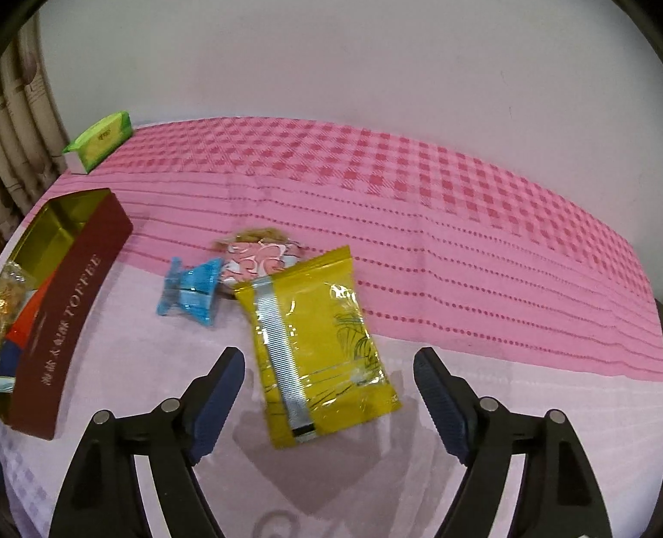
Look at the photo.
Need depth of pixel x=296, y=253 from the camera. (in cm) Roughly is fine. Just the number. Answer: 17
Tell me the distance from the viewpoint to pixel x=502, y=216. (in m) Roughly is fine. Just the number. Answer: 0.23
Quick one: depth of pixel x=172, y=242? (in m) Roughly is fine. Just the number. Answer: 0.20
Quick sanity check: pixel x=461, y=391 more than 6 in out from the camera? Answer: No.
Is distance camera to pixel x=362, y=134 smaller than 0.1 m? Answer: No.
